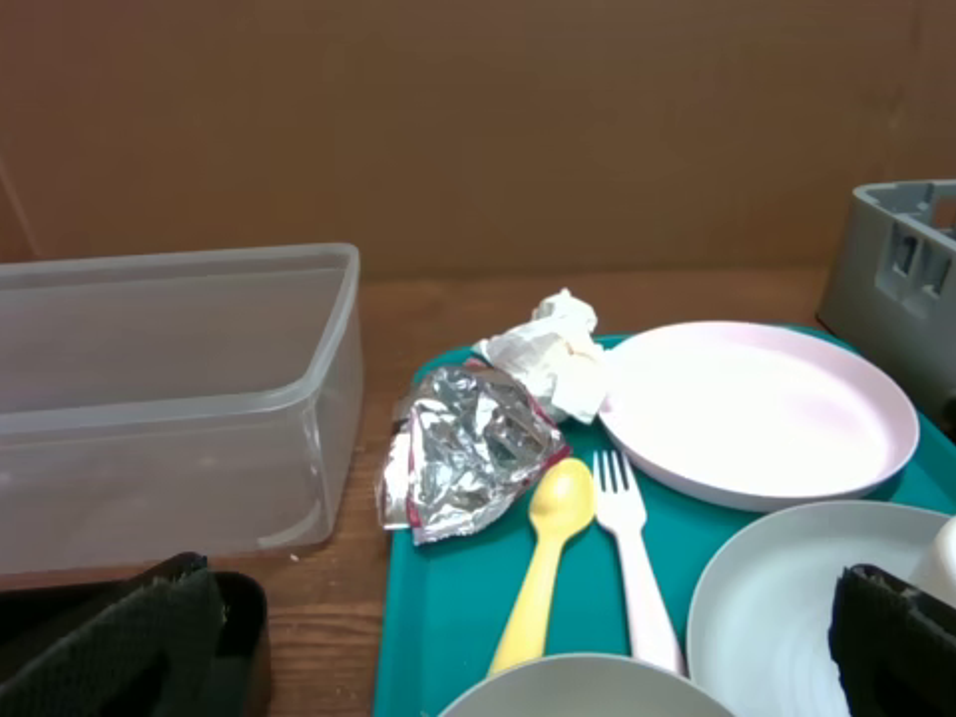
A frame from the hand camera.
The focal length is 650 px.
* **the white napkin at (550, 355) lateral side:** right
* **fingertips → the bowl at (594, 686) (cm):** 14.0
